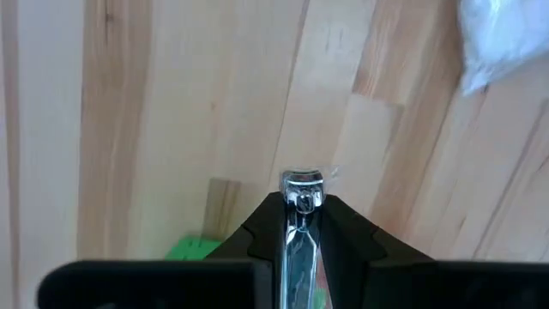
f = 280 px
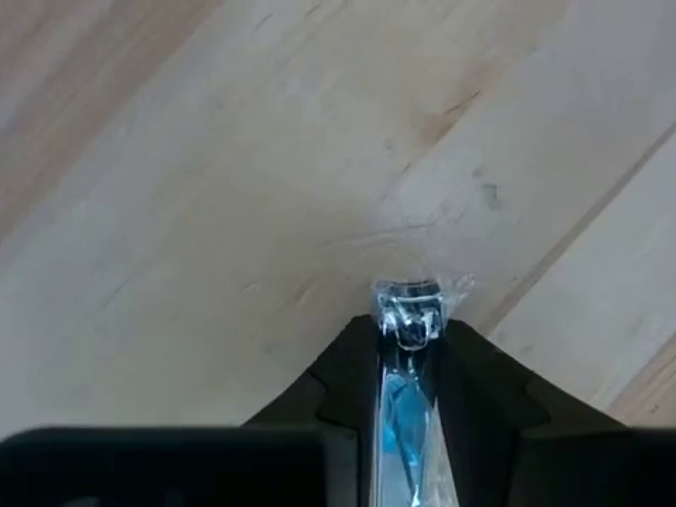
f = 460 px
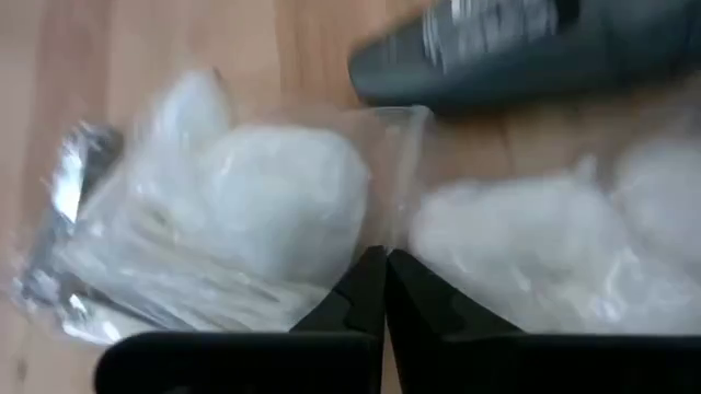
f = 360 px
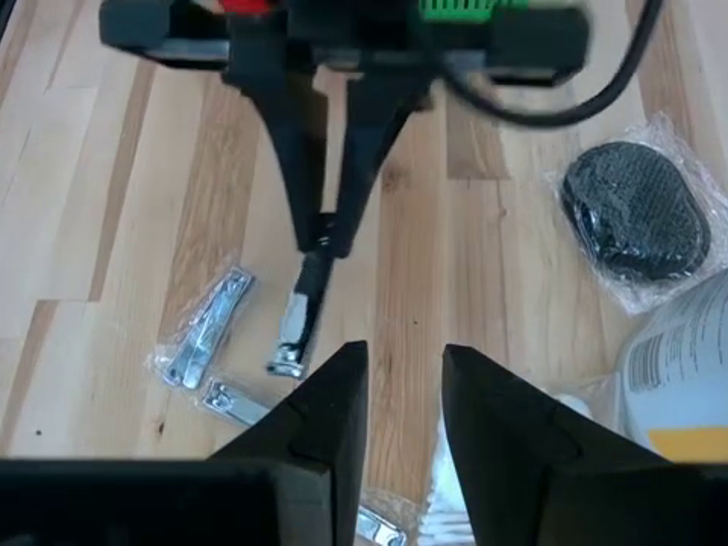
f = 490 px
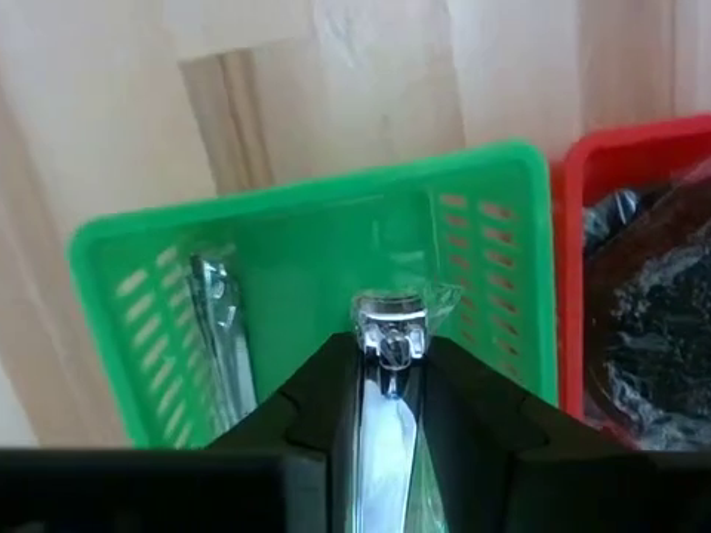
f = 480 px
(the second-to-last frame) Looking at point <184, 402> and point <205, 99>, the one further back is point <205, 99>.
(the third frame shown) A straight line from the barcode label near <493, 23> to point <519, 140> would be 3.9 cm long.
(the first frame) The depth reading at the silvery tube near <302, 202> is 9.3 cm.
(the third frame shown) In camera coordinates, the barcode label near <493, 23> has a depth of 9.2 cm.
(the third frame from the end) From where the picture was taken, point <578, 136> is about 11.0 cm away.
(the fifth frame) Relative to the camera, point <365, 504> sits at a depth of 10.3 cm.
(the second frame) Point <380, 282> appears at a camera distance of 9.3 cm.
